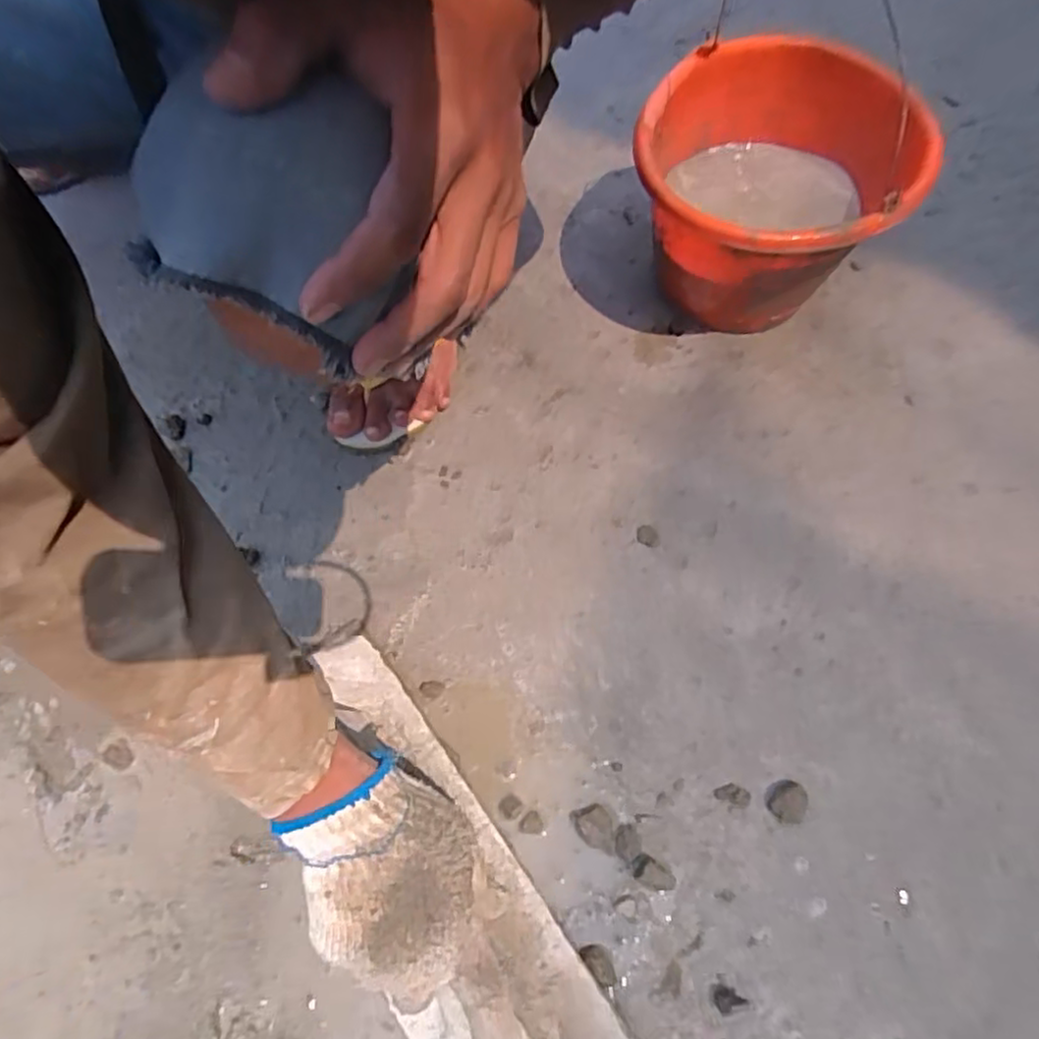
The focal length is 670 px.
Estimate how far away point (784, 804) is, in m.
0.486
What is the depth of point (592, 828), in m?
0.478
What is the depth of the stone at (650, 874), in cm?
47.2
